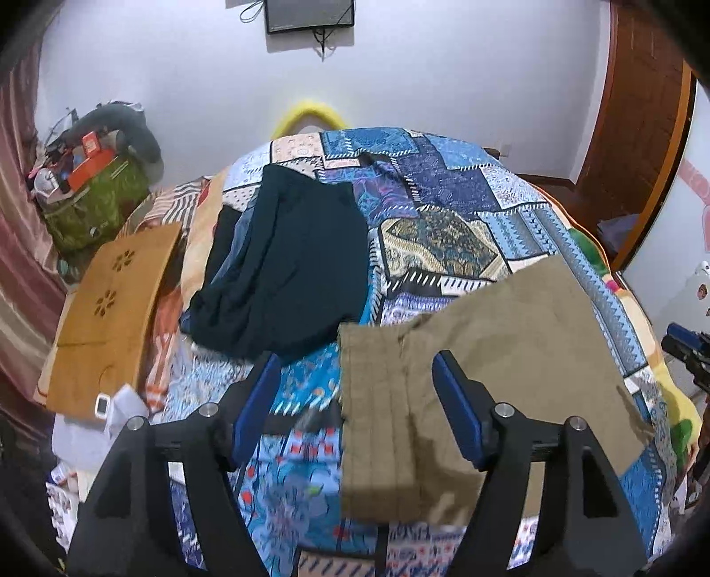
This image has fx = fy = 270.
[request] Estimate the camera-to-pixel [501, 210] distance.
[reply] 51.7 cm
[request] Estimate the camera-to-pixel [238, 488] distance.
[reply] 22.7 cm
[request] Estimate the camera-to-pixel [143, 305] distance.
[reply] 42.1 cm
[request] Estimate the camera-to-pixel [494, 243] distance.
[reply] 46.6 cm
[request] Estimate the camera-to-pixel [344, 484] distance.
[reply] 14.4 cm
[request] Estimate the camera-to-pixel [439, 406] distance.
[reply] 18.7 cm
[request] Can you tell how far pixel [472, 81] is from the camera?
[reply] 112.6 cm
